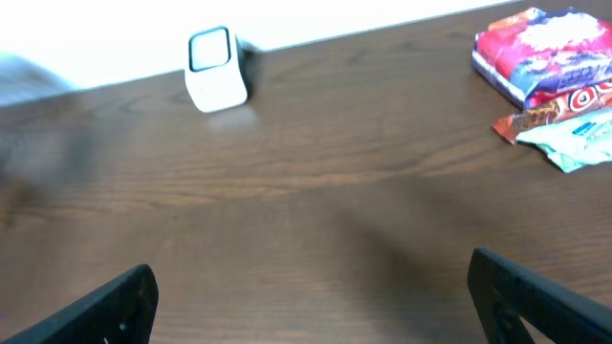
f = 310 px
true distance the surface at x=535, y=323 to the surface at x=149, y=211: 0.428m
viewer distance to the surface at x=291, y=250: 0.329m
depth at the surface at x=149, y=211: 0.411m
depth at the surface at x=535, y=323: 0.068m
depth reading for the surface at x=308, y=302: 0.292m
